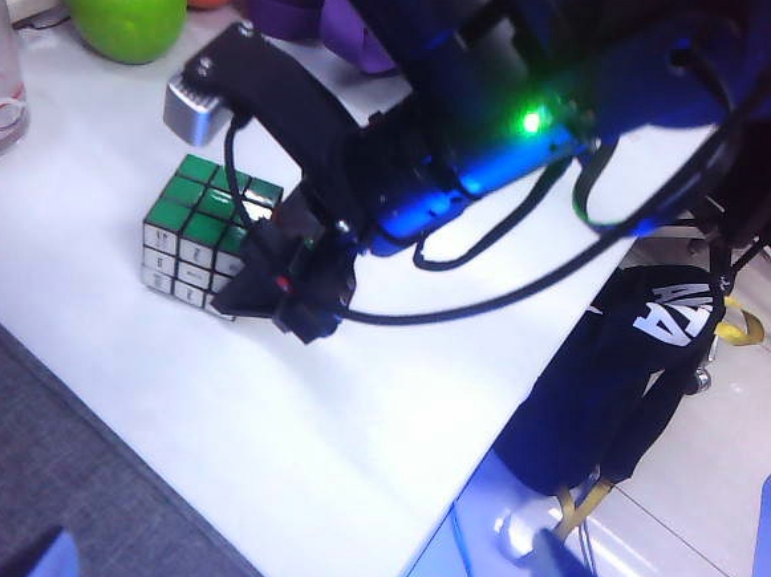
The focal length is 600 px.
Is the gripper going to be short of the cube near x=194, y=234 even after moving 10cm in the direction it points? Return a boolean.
true
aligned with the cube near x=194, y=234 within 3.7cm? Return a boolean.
false
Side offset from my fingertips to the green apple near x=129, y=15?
left: 14.3cm
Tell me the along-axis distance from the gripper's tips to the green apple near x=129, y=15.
36.7cm
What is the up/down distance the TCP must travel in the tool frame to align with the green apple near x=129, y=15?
up: 4.8cm
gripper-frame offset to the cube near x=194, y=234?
left: 7.5cm, then down: 4.2cm, then forward: 21.6cm
